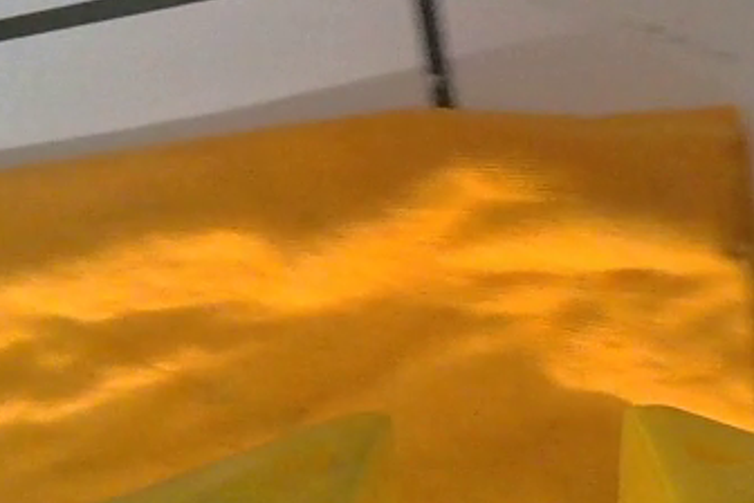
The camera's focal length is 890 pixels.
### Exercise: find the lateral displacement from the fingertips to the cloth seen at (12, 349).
Estimate: 3.6 inches left.

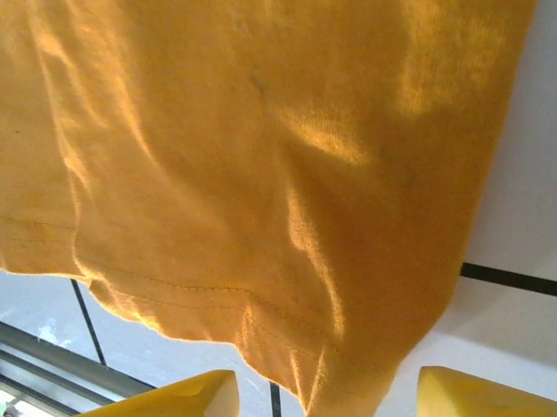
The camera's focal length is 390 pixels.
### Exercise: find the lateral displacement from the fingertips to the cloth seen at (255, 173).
Estimate: 0.7 inches left.

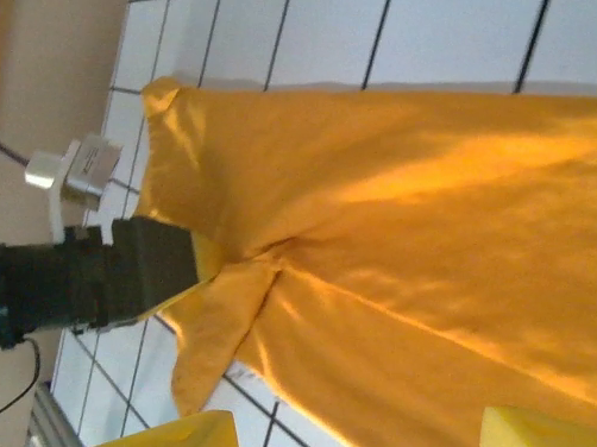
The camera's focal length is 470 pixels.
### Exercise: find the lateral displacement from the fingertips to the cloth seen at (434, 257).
Estimate: 1.7 inches right.

